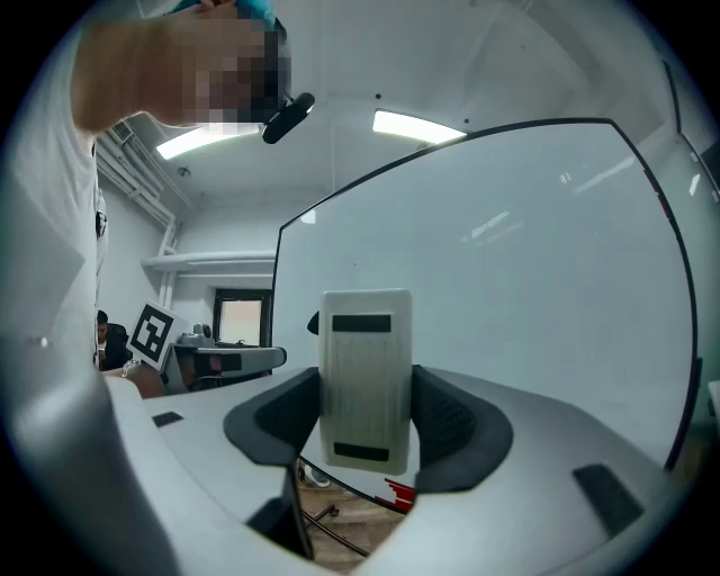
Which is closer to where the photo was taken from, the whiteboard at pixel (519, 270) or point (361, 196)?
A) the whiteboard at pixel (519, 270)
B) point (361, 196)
A
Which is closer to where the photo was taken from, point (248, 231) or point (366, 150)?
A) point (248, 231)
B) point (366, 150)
B
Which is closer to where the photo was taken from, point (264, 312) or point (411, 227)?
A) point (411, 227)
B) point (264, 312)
A
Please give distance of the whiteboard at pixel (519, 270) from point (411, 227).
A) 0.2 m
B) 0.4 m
A
